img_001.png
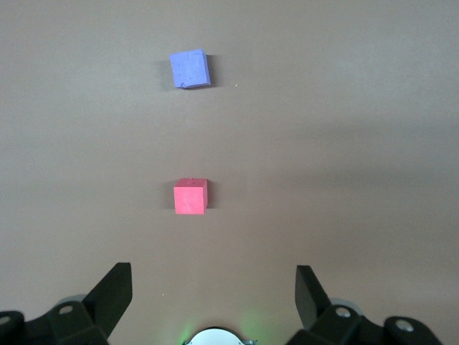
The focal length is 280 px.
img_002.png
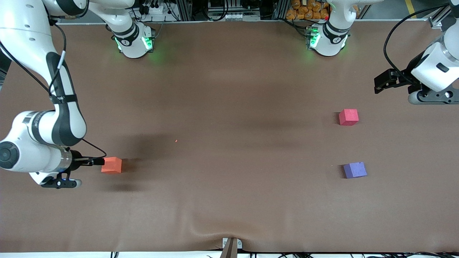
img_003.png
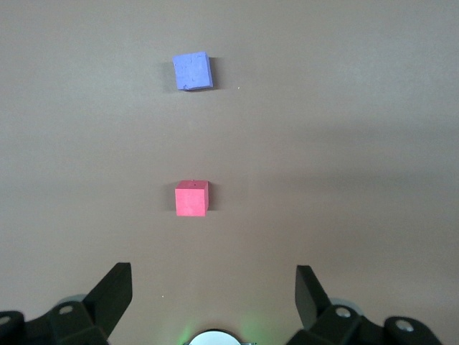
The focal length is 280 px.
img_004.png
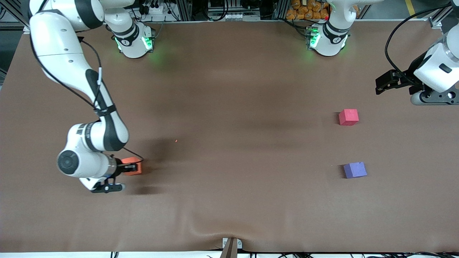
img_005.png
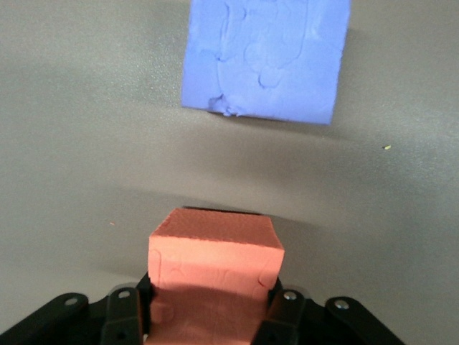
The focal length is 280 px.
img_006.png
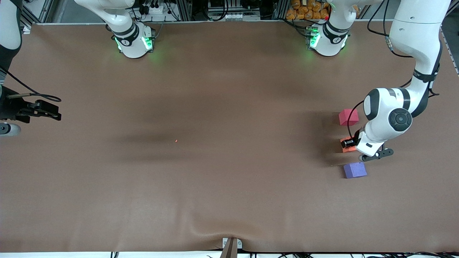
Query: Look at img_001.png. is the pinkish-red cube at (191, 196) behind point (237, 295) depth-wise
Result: No.
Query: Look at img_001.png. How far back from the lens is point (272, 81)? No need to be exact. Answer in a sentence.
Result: Point (272, 81) lies at roughly 556 mm from the camera.
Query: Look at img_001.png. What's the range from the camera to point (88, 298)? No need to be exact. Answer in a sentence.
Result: The depth of point (88, 298) is 116 mm.
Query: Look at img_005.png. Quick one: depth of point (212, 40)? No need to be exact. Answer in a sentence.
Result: Point (212, 40) sits 107 mm from the camera.
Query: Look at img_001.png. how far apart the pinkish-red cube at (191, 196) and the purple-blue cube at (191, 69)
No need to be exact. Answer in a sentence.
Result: The vector from the pinkish-red cube at (191, 196) to the purple-blue cube at (191, 69) has a length of 243 mm.
